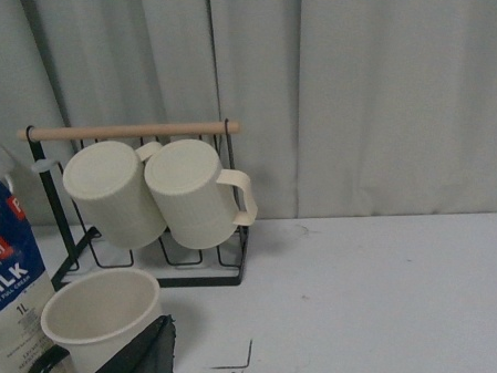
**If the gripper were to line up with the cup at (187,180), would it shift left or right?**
Left

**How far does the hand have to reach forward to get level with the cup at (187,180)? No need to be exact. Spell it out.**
Thirty-one centimetres

